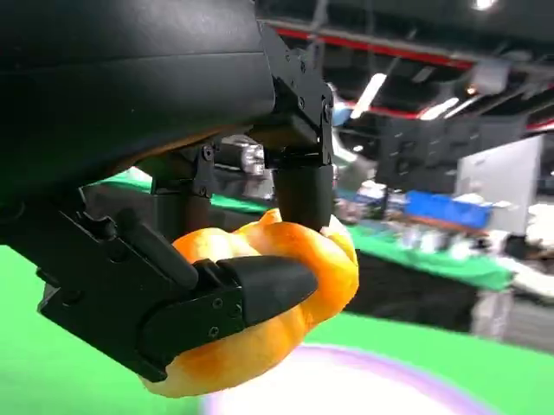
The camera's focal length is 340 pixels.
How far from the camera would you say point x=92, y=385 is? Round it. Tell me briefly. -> 22 cm.
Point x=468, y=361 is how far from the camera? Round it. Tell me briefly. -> Somewhere near 41 cm.
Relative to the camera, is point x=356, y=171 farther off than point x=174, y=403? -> yes
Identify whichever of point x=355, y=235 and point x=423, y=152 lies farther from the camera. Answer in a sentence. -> It's point x=423, y=152.
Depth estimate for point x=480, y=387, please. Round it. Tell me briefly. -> Roughly 34 cm.
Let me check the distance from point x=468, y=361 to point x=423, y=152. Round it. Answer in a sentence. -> That's roughly 216 cm.
